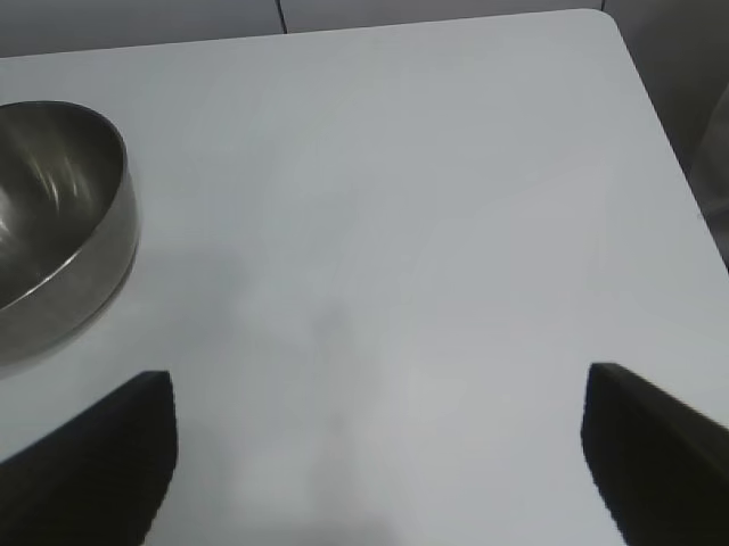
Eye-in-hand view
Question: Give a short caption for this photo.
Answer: Dark round container on a pale tabletop

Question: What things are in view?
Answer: dark round bowl or pan, pale tabletop, two black gripper fingers

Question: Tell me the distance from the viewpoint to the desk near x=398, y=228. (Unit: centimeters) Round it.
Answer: It's roughly 42 cm from the lens.

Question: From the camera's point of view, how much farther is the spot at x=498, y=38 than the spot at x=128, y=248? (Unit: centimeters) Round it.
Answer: 19 cm more distance.

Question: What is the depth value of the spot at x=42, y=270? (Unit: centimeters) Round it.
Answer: Around 41 cm.

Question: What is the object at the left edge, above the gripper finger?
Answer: It is a round, dark grey bowl or pan, partly out of view.

